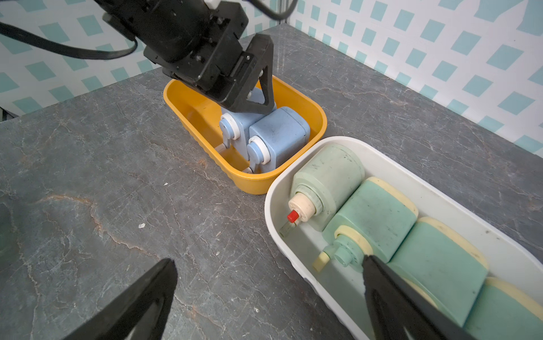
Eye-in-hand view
Q: The gripper needs to line up with the yellow oval plastic tray at pixel (196, 110); what side-to-side move does that take?
A: Maybe 137 mm left.
Q: Could you tell me the side and height adjustment to line the gripper up with the white oval plastic tray at pixel (338, 284)?
A: You'd go 77 mm right and 116 mm down.
Q: In the approach direction, what's the distance between the fingertips and the yellow oval plastic tray at pixel (196, 110)?
A: Around 303 mm to go.
Q: How far ahead of the fingertips is the white oval plastic tray at pixel (338, 284), measured along the gripper's pointing direction?
A: 71 mm forward.
Q: What up/down adjustment of the end effector, in its own frame, centers it on the yellow oval plastic tray at pixel (196, 110)?
A: Moving 13 mm up aligns it.
